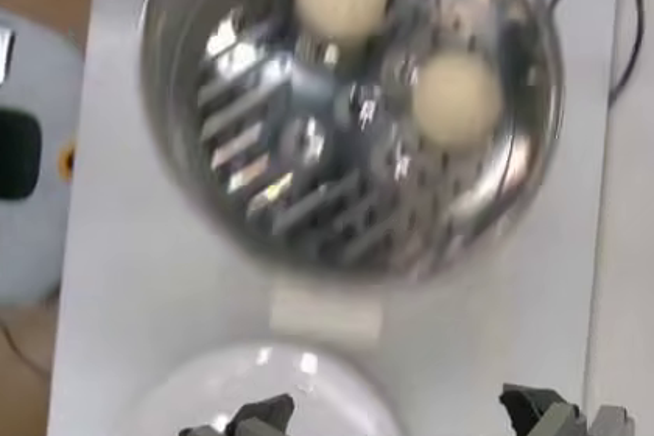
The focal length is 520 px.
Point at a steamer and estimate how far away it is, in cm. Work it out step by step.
Position in the image: (337, 220)
Edge pixels: (156, 133), (556, 133)
Size in the image = 556 - 156 = 400 px
True size: about 29.2 cm
Distance from the camera = focal length * true size / size in the image = 520 * 29.2 / 400 = 38.0 cm
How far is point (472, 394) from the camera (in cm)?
59.4
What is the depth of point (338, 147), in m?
0.41
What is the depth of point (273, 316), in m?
0.55
